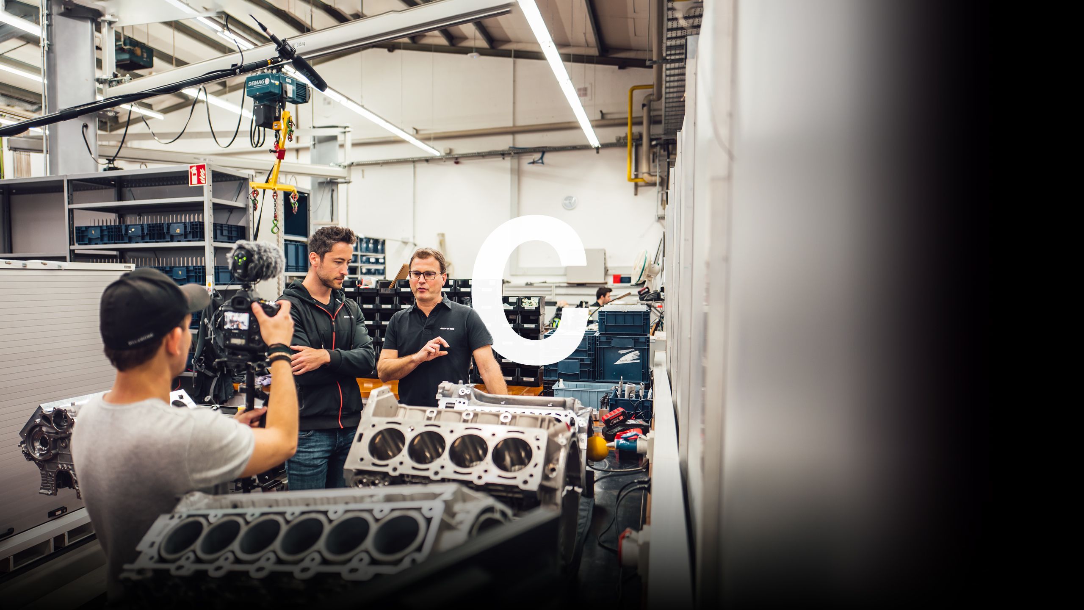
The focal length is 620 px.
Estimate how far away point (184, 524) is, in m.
1.386
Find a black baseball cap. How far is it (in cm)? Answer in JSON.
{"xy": [145, 307], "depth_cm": 138.5}
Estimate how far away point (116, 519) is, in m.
1.417
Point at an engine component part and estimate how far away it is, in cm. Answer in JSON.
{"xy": [304, 539], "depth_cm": 135.2}
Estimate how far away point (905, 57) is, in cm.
91.5
